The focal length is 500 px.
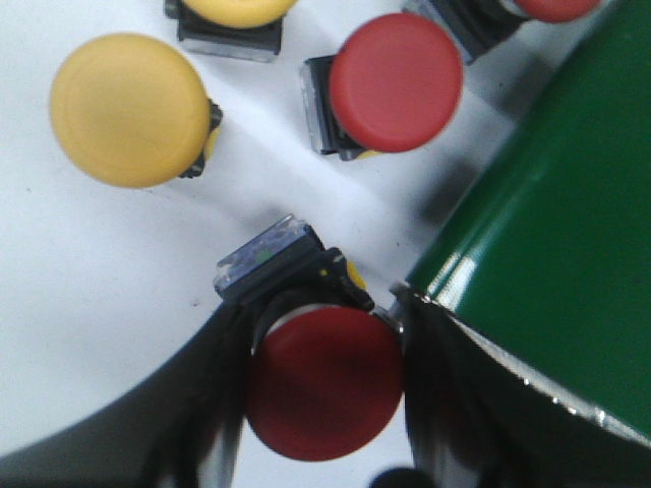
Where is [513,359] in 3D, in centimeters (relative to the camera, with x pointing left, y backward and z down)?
(-6.1, -16.5, 4.5)

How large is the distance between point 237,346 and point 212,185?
113mm

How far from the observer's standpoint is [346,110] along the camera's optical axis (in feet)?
0.46

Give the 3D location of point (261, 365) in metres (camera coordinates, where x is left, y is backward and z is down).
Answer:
(0.014, -0.108, 0.031)

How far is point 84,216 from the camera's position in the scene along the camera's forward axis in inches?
7.80

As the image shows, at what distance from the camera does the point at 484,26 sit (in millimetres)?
179

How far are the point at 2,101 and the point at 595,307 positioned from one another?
0.22 meters

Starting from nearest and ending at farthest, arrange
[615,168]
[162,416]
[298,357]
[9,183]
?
1. [162,416]
2. [298,357]
3. [615,168]
4. [9,183]

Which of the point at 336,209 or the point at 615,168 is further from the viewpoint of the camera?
the point at 336,209

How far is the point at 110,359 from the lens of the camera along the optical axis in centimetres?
20.8

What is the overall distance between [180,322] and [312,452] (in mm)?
117

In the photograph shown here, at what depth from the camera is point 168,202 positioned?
0.20 m

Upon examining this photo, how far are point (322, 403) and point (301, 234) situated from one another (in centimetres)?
4.8

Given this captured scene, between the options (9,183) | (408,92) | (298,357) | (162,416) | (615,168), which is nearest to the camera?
(162,416)

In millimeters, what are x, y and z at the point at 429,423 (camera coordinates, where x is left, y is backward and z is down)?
(-20, -98, 39)

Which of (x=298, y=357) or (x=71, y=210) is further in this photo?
(x=71, y=210)

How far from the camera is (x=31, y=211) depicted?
194 millimetres

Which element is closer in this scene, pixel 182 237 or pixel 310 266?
pixel 310 266

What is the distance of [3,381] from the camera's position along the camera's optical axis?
0.661 ft

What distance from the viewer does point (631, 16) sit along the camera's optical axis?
0.519 ft

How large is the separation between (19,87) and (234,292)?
0.397 feet

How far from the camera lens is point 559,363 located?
0.17m
